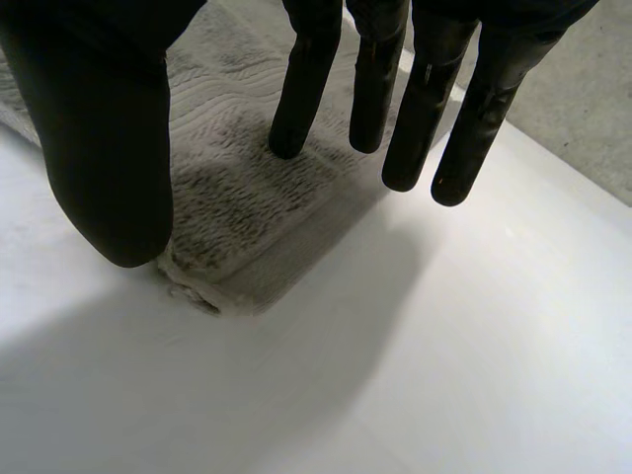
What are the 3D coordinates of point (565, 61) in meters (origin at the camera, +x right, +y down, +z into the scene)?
(0.316, -0.215, 0.482)

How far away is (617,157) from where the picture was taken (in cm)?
48.8

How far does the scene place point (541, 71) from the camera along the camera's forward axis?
498mm

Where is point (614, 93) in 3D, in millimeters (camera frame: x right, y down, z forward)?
(366, -170, 467)

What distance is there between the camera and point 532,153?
478mm

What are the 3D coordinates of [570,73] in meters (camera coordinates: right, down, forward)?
(0.323, -0.201, 0.483)

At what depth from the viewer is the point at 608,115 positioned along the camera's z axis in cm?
47.7

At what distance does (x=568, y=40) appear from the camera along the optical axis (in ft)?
1.554

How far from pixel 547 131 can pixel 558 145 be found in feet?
0.077

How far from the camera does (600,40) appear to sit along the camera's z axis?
18.02 inches

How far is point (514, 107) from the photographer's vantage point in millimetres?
528

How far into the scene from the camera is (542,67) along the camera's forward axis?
0.496 m

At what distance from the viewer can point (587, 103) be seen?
485mm
